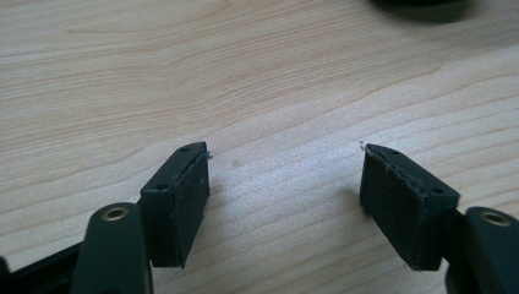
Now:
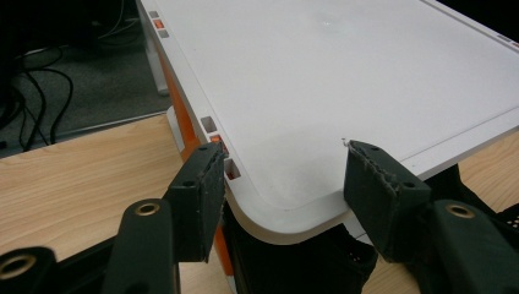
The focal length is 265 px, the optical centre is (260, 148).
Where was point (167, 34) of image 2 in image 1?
out of view
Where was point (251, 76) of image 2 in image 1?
out of view
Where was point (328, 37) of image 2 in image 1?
out of view
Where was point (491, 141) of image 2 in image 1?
out of view
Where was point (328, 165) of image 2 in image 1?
moved
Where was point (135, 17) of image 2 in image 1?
out of view
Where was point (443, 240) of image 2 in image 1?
on the gripper
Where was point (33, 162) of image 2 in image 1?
out of view
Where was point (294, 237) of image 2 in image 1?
moved
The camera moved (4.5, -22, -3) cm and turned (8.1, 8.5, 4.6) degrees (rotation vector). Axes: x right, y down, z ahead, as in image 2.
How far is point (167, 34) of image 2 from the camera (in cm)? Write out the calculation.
In image 1: out of view, so can't triangulate
Depth by eye ~ 16.7 cm
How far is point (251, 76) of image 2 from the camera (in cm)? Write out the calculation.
In image 1: out of view, so can't triangulate
Depth by eye ~ 14.7 cm
